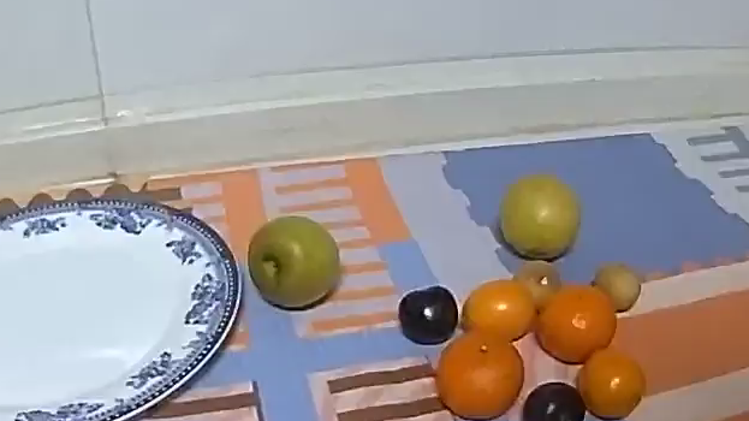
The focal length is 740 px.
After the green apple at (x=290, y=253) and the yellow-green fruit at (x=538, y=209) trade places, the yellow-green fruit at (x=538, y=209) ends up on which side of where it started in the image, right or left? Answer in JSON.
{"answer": "left"}
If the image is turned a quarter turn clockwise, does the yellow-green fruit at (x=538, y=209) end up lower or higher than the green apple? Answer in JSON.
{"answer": "lower"}
